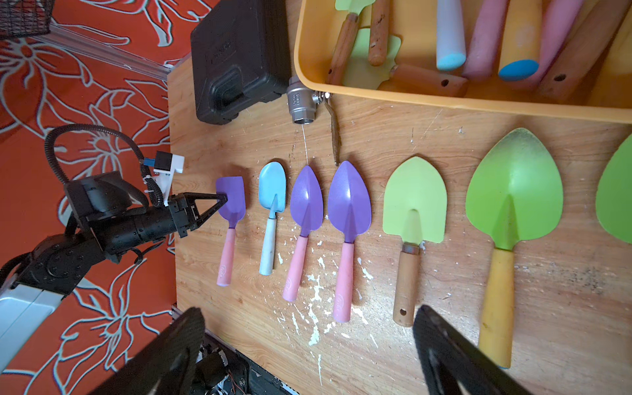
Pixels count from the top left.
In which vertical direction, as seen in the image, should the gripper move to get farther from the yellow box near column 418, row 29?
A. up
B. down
B.
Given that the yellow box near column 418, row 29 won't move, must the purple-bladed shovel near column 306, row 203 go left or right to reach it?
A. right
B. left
A.
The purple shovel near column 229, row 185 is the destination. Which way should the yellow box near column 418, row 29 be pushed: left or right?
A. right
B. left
B.
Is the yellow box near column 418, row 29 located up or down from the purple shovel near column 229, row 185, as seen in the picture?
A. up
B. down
A.
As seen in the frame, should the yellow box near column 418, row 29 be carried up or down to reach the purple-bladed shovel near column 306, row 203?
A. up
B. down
B.
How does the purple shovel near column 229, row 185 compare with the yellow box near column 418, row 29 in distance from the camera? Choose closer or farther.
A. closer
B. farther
B.
